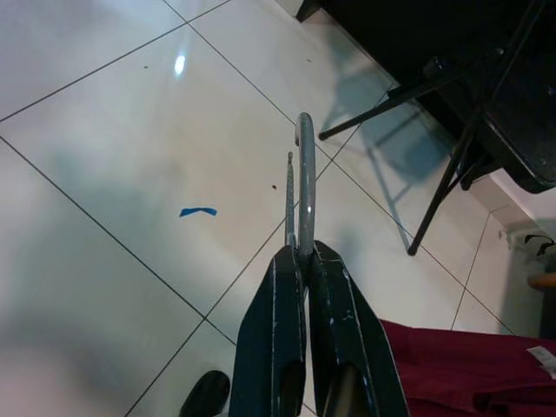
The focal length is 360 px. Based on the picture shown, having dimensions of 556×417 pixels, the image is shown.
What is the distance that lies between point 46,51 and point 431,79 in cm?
84.2

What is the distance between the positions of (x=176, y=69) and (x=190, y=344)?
0.658 meters

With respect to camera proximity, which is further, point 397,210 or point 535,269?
point 535,269

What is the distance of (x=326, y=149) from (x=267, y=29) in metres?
0.418

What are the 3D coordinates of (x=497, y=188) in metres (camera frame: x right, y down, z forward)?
(0.709, -0.063, 1.152)

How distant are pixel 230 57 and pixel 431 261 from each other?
81.9 cm

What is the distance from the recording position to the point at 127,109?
0.821 m

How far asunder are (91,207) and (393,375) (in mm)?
766

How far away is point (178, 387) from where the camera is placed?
671 millimetres

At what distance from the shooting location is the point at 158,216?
2.516 feet

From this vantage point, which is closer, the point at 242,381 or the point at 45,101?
the point at 242,381

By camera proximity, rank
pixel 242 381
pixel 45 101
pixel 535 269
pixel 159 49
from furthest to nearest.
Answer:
pixel 535 269 → pixel 159 49 → pixel 45 101 → pixel 242 381

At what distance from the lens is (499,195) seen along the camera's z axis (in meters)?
1.165

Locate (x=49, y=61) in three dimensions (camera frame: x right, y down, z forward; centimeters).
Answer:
(-50.9, -32.4, 78.5)

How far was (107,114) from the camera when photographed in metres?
0.799

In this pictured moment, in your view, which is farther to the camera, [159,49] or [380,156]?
[380,156]

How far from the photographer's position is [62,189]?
704mm

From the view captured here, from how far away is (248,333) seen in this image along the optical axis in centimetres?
7.2

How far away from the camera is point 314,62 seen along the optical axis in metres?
1.130

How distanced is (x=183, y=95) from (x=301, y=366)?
2.997 feet

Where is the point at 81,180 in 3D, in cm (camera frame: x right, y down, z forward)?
(-40.7, -5.6, 72.6)

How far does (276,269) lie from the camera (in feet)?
0.282

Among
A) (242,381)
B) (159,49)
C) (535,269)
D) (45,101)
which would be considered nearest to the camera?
(242,381)
